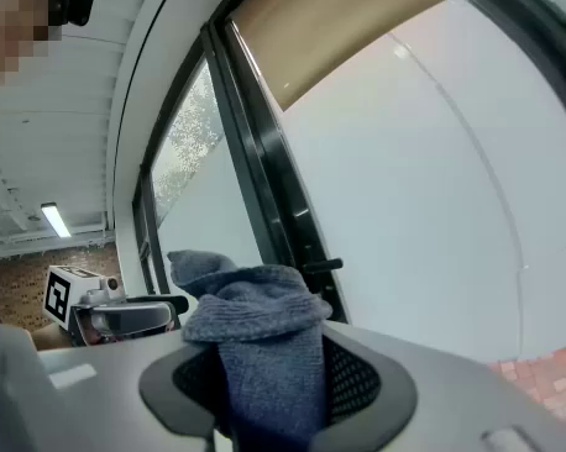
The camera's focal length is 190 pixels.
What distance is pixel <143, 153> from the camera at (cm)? Approx. 159.7 centimeters
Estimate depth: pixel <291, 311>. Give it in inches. Approx. 3.1 inches
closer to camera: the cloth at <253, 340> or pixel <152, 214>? The cloth at <253, 340>
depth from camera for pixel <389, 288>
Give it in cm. Approx. 39.5 centimeters
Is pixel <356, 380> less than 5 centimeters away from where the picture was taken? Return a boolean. False
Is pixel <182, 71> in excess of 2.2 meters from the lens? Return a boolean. False
